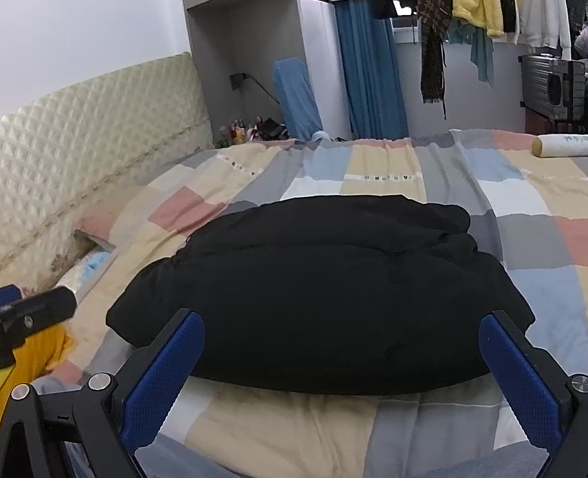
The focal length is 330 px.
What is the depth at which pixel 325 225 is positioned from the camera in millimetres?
436

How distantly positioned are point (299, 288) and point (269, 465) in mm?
220

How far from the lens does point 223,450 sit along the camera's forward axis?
1.133ft

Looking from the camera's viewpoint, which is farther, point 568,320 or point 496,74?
point 496,74

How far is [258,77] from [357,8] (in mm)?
965

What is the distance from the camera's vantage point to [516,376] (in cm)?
7.4

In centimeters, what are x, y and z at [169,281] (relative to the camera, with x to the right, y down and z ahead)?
(-17.1, 5.9, 42.8)

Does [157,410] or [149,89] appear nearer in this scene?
[157,410]

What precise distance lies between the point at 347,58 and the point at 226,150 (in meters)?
1.475

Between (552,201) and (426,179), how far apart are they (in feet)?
1.124

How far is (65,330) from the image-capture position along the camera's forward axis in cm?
57.0

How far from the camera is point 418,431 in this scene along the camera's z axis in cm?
31.4

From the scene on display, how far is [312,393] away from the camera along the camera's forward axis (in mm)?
356

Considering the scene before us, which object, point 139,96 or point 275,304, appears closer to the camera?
point 275,304

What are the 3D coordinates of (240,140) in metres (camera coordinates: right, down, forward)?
(-0.270, -0.476, 1.564)

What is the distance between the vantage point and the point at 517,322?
28.3 cm

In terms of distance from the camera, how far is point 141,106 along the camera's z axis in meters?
1.087
